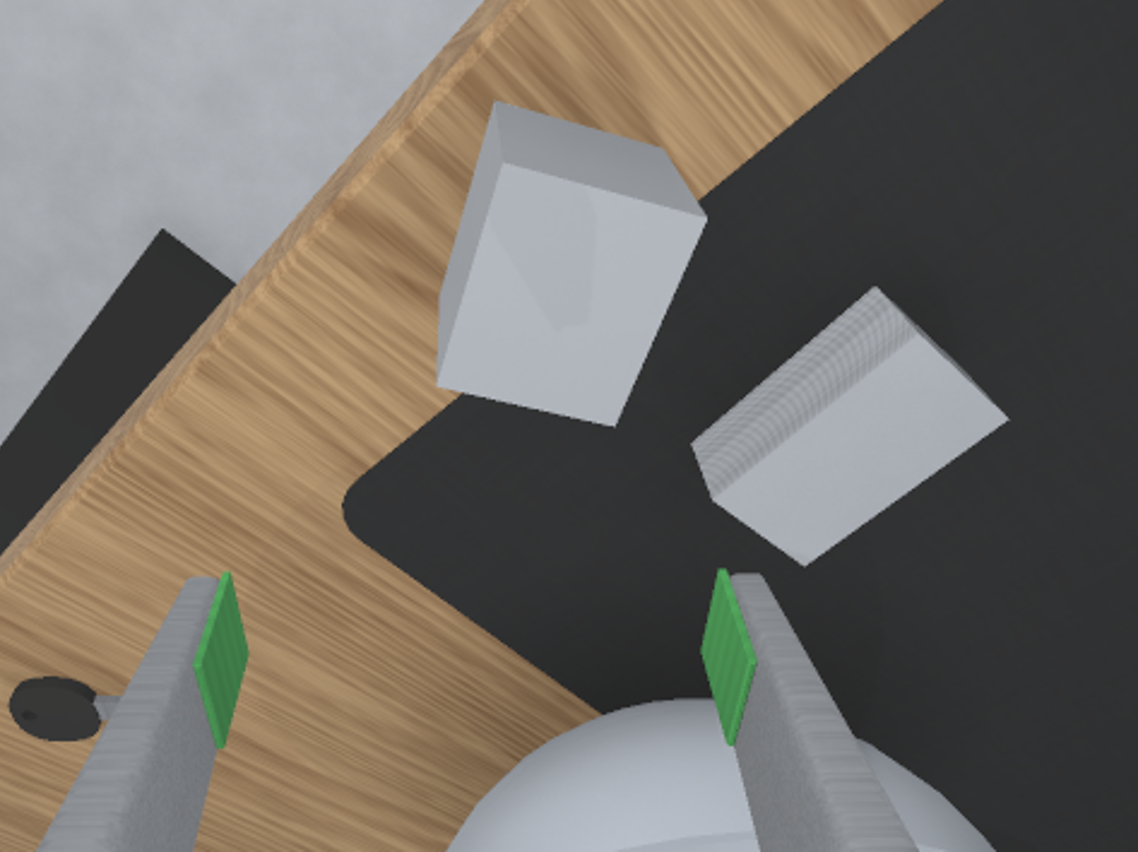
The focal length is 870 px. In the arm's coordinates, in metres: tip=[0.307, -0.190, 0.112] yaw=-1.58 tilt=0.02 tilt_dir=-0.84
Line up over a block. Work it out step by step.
Block: at (561, 265)
Spot straight below the gripper: (469, 370)
Gap right in the image ≈ 0.013 m
Gap up in the image ≈ 0.037 m
Image right, in the arm's axes = (cos(yaw), sin(yaw)) = (cos(-1.58), sin(-1.58)) = (-0.009, -1.000)
Image up, in the arm's axes = (-sin(yaw), cos(yaw)) = (1.000, -0.009)
Move = gap right × image right + gap up × image up = 0.013 × (-0.009, -1.000) + 0.037 × (1.000, -0.009) = (0.037, -0.013) m
Goal = tip + move = (0.307, -0.190) + (0.037, -0.013) = (0.344, -0.203) m
Distance to move = √(0.037² + (-0.013)²) = 0.039 m
Lined up before moving (within 0.02 m)? 0.039 ≥ 0.02, so no
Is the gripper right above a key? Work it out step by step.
Key: at (58, 708)
Spot straight below the gripper: (469, 370)
Gap right in the image ≈ -0.108 m
Gap up in the image ≈ -0.099 m
Image right, in the arm's axes = (cos(yaw), sin(yaw)) = (cos(-1.58), sin(-1.58)) = (-0.009, -1.000)
Image up, in the arm's axes = (-sin(yaw), cos(yaw)) = (1.000, -0.009)
Move = gap right × image right + gap up × image up = -0.108 × (-0.009, -1.000) + (-0.099) × (1.000, -0.009) = (-0.098, 0.109) m
Goal = tip + move = (0.307, -0.190) + (-0.098, 0.109) = (0.209, -0.081) m
Distance to move = √((-0.098)² + 0.109²) = 0.147 m
Lined up (within 0.02 m)? 0.147 ≥ 0.02, so no
